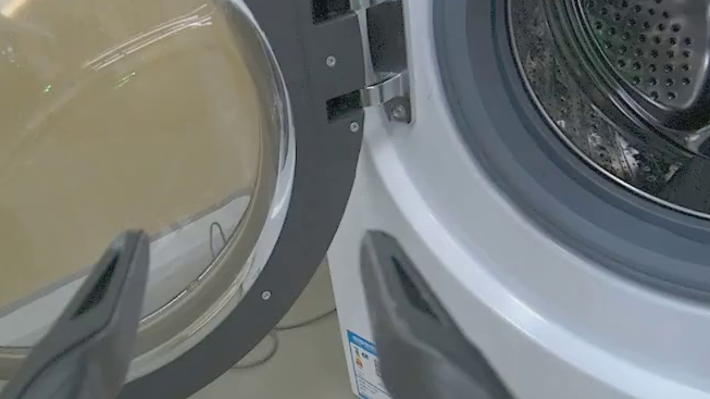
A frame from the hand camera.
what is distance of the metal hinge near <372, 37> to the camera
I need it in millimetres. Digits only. 434
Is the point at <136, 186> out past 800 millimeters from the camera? no
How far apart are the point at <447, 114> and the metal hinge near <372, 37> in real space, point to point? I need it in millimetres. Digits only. 85
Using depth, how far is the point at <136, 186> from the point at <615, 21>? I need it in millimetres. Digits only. 633
